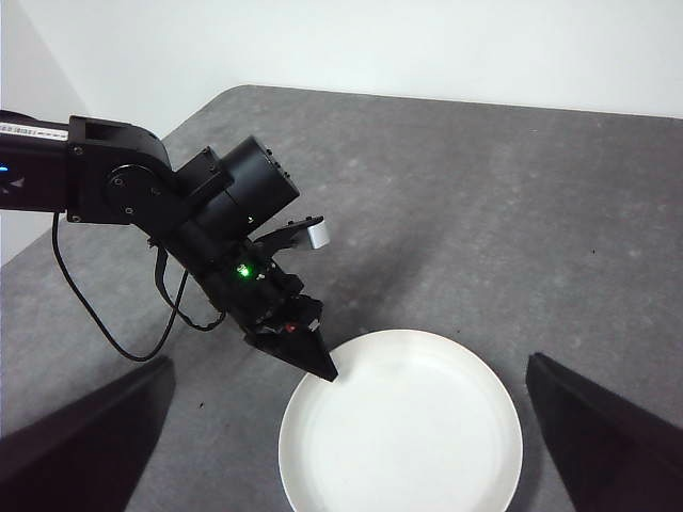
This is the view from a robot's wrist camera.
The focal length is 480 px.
Please tell me the depth of the point at (318, 360) as seen from the camera. In centimetres, please. Answer in JSON.
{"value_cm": 42.9}
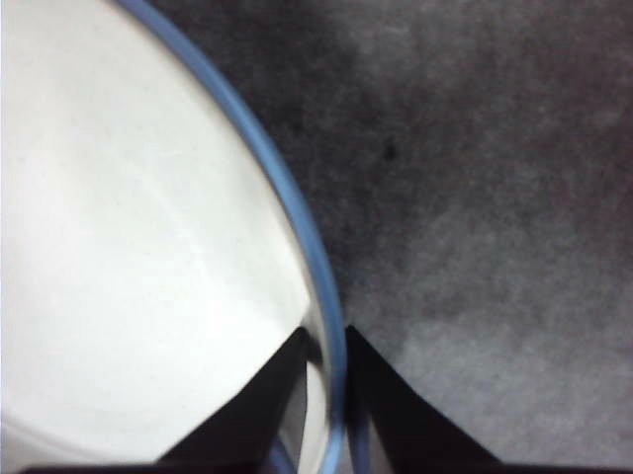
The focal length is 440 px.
Please tell me the depth of the point at (346, 411) as seen from the camera. In centimetres, please. Answer in JSON.
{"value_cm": 11.2}
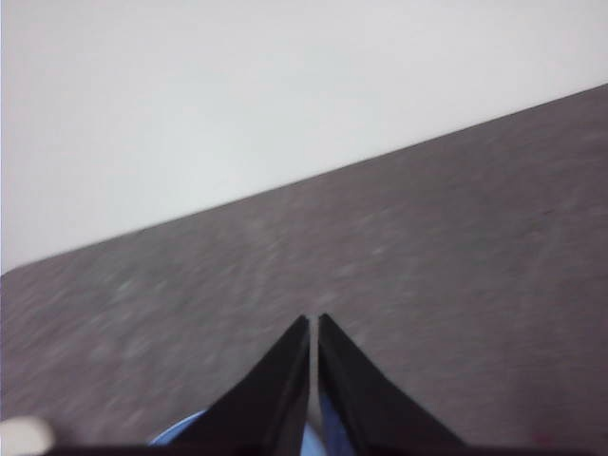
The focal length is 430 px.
Please tell me the depth of the point at (163, 383) as seen from the camera. In centimetres, please. Answer in JSON.
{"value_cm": 45.2}
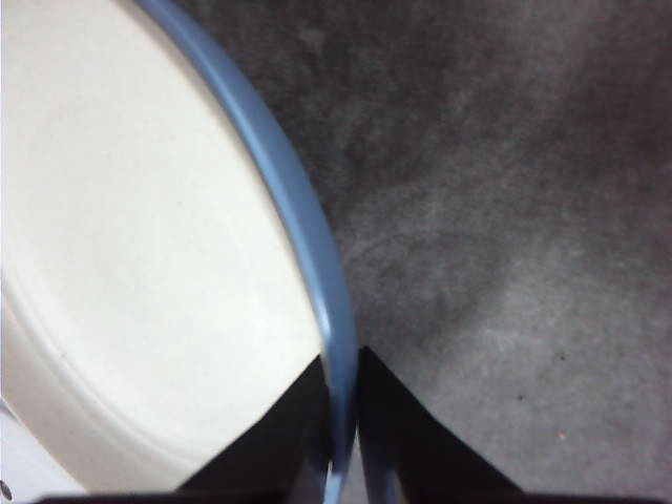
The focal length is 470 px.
Please tell me the depth of the point at (20, 214) as seen from the camera. In centimetres, please. Answer in JSON.
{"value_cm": 18.0}
